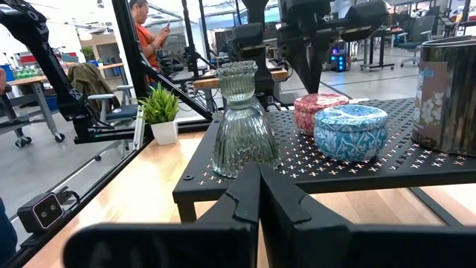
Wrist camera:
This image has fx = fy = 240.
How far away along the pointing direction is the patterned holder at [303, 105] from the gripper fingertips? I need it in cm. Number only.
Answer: 17.3
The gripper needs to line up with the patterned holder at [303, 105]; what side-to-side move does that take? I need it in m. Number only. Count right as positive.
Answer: 0.064
